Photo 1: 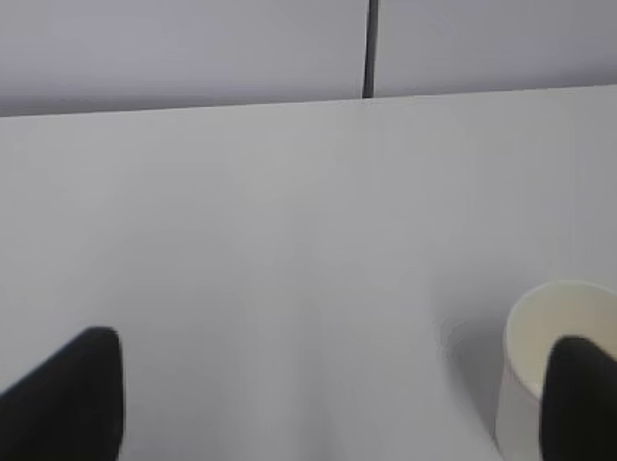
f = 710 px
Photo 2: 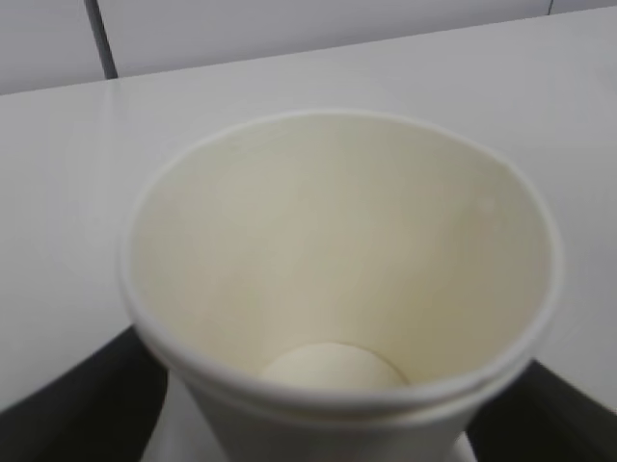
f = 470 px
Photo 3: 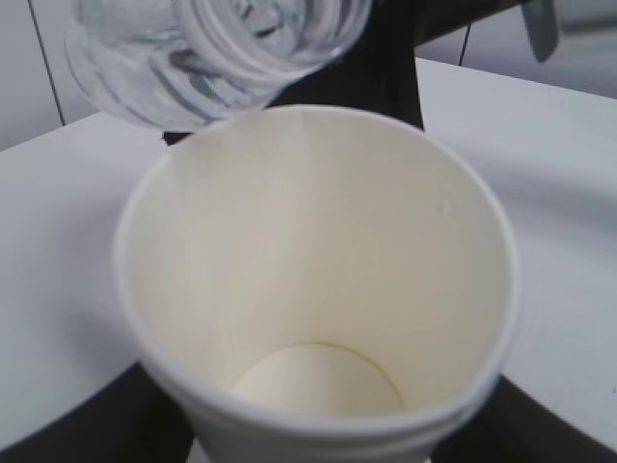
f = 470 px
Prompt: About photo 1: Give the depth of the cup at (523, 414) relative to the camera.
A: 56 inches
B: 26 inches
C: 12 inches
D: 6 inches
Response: C

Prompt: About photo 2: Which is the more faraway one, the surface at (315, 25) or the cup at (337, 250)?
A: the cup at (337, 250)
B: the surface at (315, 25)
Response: B

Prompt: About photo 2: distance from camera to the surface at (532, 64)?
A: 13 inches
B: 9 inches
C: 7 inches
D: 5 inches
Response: A

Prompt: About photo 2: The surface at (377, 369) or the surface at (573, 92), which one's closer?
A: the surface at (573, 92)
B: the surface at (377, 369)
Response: B

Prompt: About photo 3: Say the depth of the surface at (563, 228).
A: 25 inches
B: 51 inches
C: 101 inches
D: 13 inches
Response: D

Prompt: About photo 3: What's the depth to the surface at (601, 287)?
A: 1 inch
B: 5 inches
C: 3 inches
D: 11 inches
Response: D

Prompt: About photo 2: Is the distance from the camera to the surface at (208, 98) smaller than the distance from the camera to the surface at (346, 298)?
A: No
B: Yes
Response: A

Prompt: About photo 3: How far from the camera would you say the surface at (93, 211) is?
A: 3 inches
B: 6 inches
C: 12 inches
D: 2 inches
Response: C

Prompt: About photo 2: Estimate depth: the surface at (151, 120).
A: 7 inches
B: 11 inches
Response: B

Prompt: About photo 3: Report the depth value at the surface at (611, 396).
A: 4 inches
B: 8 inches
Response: B

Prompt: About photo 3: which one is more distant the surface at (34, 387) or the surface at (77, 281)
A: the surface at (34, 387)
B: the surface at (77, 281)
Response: B

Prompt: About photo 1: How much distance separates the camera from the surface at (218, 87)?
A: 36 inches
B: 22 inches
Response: B

